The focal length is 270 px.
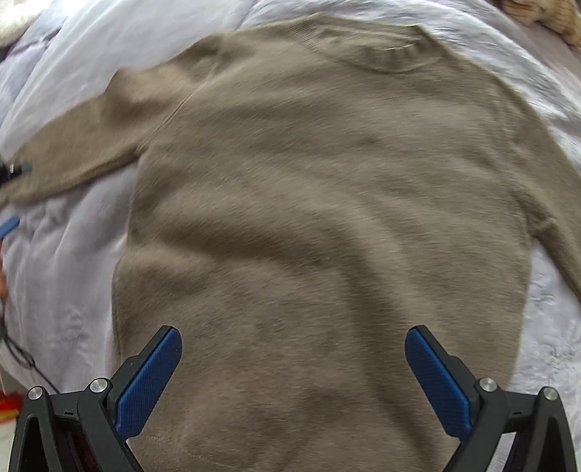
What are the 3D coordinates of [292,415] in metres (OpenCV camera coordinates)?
(0.002, 0.150, 0.187)

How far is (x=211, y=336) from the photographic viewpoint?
213mm

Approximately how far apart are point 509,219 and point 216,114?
1.057 ft

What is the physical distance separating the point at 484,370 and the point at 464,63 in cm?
34.7

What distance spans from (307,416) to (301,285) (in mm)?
115

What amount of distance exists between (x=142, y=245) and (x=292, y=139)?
17.7 centimetres

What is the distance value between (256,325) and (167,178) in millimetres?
163

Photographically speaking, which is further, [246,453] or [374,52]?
[374,52]

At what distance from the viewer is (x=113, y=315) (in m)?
0.212

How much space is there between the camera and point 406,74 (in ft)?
0.777

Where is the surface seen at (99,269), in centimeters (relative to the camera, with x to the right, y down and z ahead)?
(-21.3, 3.4, 24.0)

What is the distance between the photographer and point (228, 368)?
0.203m

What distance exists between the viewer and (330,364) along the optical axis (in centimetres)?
19.9

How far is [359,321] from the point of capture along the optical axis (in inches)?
8.08

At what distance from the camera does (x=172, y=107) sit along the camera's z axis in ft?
0.814

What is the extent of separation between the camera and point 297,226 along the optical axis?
222mm

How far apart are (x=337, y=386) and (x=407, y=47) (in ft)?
1.198

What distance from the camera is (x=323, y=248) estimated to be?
0.218 m

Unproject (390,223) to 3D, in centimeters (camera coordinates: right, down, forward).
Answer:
(8.7, -1.2, 22.0)

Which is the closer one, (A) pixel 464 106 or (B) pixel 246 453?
(B) pixel 246 453
